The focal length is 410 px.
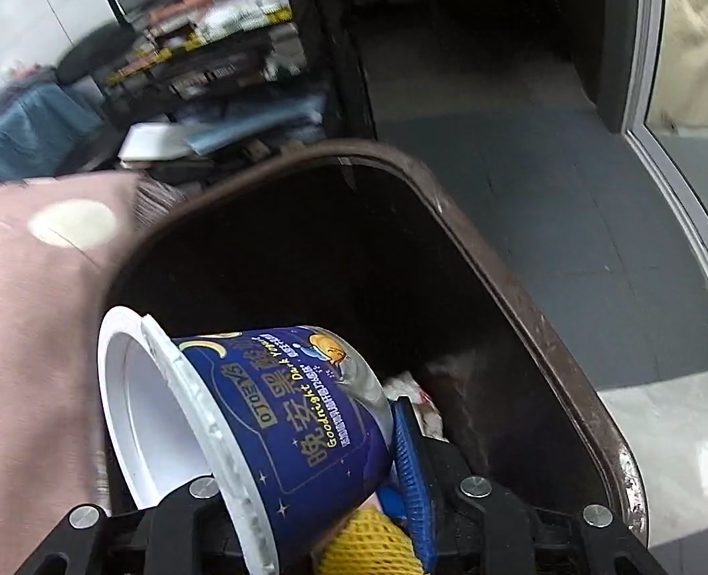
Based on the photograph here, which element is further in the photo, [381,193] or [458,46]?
[458,46]

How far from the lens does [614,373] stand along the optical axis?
72.9 cm

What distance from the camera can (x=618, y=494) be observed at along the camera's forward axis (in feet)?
0.35

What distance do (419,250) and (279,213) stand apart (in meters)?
0.10

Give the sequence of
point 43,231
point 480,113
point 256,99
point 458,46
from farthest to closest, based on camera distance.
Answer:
point 458,46 > point 480,113 > point 256,99 > point 43,231

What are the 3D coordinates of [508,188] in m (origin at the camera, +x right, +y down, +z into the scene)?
(0.449, -0.292, 1.114)

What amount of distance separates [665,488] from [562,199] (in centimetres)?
80.0

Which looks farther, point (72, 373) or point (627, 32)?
point (627, 32)

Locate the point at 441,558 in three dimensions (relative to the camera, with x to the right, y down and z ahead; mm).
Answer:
(16, 49, 62)

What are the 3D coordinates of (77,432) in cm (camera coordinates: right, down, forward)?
(-13.7, 7.0, 15.9)

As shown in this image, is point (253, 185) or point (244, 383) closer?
point (244, 383)

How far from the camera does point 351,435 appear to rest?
9.5 cm

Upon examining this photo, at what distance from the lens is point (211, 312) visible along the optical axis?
0.29m

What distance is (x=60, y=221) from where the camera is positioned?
9.30 inches

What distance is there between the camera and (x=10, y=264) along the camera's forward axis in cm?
18.8

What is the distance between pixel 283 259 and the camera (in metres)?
0.29

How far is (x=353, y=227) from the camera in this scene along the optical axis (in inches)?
10.94

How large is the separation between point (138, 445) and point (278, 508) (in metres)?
0.08

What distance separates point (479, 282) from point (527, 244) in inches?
35.19

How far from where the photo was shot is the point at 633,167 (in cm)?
106.0

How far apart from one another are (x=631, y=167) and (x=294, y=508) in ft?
4.63

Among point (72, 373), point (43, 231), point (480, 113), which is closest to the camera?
point (72, 373)

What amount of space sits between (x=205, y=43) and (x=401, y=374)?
484 mm
